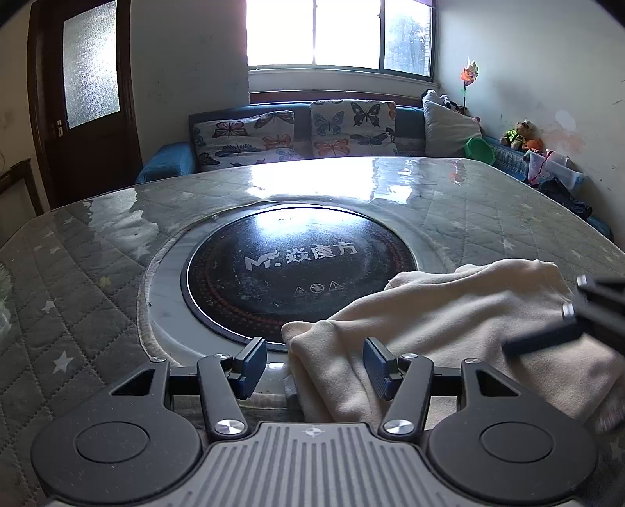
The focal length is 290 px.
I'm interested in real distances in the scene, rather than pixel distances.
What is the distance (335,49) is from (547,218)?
2.645 meters

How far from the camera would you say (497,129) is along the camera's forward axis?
1956 millimetres

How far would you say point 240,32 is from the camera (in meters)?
1.319

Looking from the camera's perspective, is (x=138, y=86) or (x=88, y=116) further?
(x=88, y=116)

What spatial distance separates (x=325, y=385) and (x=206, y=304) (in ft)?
0.444

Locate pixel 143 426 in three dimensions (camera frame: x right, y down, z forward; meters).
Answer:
(-0.041, 0.036, 0.054)

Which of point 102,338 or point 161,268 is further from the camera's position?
point 161,268

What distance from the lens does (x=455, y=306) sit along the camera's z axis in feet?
0.601

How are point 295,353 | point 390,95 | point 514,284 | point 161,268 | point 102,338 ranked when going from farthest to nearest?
point 390,95 > point 161,268 > point 514,284 > point 102,338 > point 295,353

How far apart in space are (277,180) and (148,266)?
0.884ft

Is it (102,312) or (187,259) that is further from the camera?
(187,259)

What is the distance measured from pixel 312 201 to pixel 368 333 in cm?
26.8

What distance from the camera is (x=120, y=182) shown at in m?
1.691

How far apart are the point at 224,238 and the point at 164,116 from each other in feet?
5.683

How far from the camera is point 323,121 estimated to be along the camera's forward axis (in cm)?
164.8

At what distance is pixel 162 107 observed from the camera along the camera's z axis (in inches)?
56.49

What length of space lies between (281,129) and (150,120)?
2.854 feet

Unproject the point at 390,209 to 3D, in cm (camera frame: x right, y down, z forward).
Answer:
(10.1, -8.8, 37.6)

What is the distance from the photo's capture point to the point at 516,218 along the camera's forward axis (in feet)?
1.234

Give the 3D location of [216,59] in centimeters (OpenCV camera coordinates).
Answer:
(-61.8, -136.4, 138.6)

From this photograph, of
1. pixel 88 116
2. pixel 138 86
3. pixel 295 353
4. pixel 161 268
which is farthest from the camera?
pixel 88 116

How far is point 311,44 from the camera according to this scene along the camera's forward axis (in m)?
2.021

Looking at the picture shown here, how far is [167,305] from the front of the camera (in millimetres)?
227
